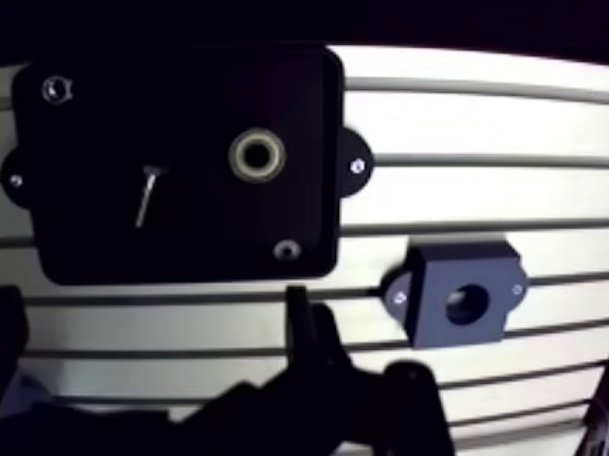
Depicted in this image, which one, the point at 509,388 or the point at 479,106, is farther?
the point at 509,388

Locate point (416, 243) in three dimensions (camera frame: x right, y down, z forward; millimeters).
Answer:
(79, 11, 381)

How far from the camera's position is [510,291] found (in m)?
0.38

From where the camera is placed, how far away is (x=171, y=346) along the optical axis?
1.291 feet

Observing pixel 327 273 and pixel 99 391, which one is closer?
pixel 327 273

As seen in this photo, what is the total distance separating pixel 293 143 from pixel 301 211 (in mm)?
46

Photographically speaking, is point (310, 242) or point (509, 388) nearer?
point (310, 242)

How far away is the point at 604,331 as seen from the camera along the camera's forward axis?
0.44 m

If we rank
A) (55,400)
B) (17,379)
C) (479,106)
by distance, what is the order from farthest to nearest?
(55,400)
(17,379)
(479,106)

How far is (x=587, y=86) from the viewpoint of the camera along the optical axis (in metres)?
0.34

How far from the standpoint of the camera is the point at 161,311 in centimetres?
38.0

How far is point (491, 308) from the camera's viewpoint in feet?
1.25

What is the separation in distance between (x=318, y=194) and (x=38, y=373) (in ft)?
0.89

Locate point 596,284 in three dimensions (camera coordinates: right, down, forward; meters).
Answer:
(0.255, 0.047, 0.418)

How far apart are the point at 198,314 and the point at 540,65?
0.30 metres

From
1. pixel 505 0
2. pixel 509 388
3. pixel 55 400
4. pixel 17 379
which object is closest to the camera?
pixel 17 379

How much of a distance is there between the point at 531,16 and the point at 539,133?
1.06m

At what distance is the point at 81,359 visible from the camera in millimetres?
393

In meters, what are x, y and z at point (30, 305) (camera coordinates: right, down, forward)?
(-0.205, 0.059, 0.368)

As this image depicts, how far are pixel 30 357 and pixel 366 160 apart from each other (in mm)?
303

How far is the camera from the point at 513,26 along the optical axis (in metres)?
1.22

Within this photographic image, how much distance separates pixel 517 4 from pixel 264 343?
1169 mm

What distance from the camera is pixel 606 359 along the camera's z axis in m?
0.46
